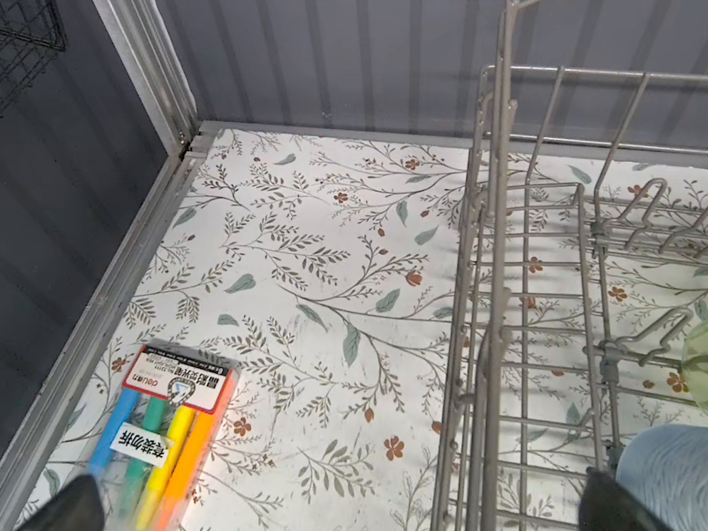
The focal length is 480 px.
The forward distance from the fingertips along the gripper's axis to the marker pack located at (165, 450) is 0.207 metres.
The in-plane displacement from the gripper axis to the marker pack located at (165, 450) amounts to 0.135 metres left and 0.232 metres down.
